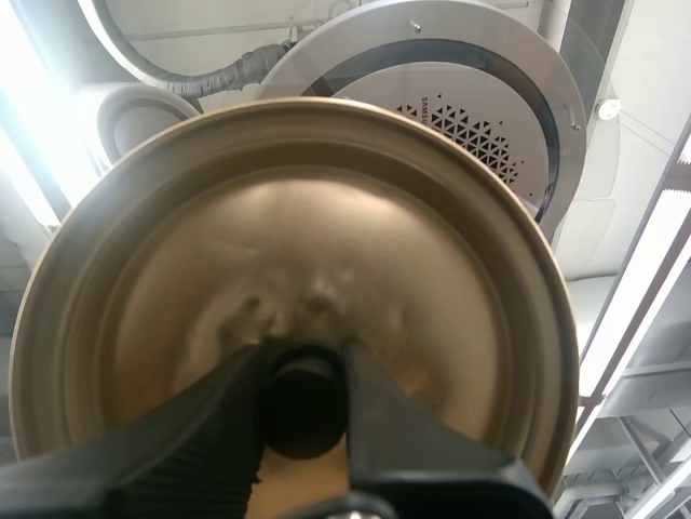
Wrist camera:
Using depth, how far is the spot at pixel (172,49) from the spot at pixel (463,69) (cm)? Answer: 82.2 centimetres
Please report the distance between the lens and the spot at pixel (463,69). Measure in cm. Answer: 87.2 centimetres
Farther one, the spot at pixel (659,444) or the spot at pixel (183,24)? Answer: the spot at pixel (659,444)
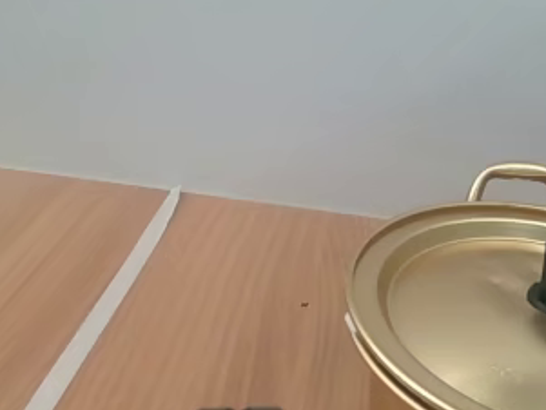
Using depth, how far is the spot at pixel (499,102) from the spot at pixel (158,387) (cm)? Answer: 27.5 centimetres
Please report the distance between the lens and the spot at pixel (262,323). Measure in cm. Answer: 38.0 centimetres
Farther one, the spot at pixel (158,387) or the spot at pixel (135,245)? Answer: the spot at pixel (135,245)
